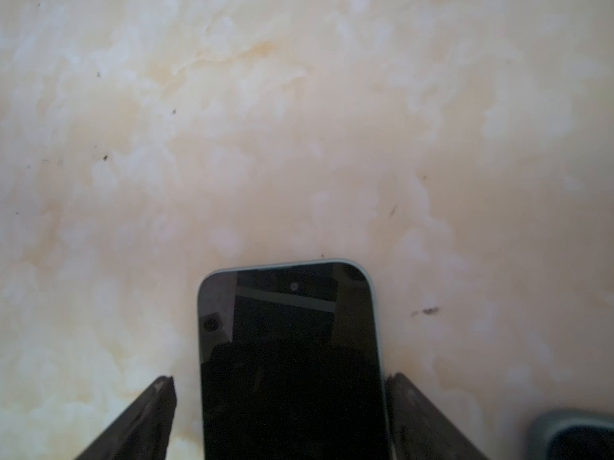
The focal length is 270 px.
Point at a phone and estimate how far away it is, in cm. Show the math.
Position in the image: (292, 376)
Opposite edges: (200, 376), (381, 366)
Span in pixels = √((381 − 200)² + (376 − 366)²) = 181 px
Actual span ≈ 7.2 cm
Distance from the camera = focal length × actual span / span in pixels = 270 × 7.2 / 181 = 10.7 cm
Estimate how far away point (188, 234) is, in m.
0.128
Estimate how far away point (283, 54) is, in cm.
12.3
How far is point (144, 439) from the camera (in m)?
0.077
